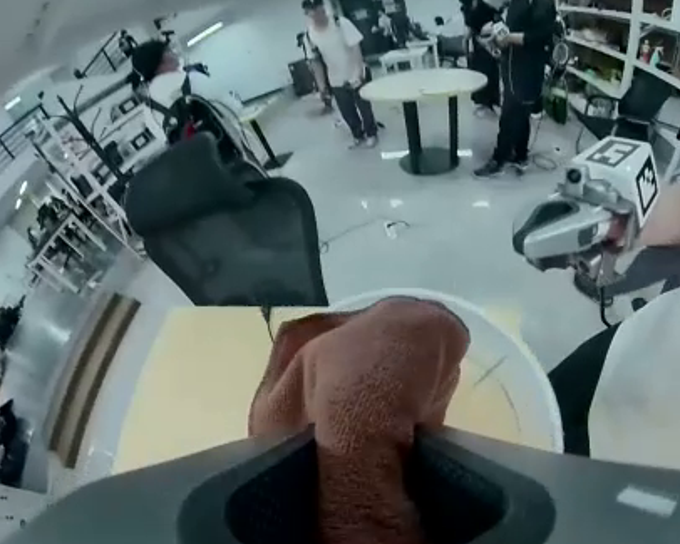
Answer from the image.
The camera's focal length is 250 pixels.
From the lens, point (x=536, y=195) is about 162 cm away.
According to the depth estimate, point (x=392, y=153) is 255 cm from the camera.
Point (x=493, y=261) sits 138 cm from the camera.
